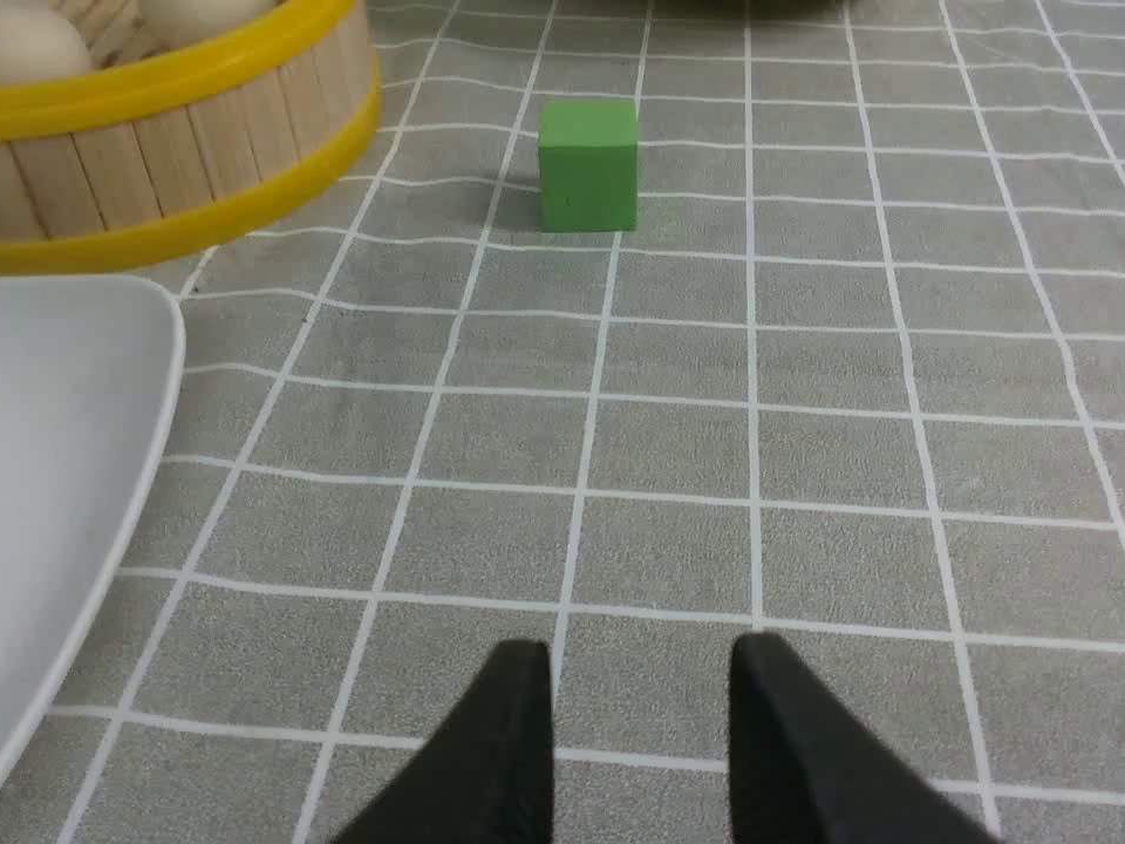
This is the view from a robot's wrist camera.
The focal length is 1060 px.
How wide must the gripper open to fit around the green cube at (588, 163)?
3.3 centimetres, roughly.
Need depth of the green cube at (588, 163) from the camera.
The camera is 35.3 centimetres from the green cube at (588, 163).
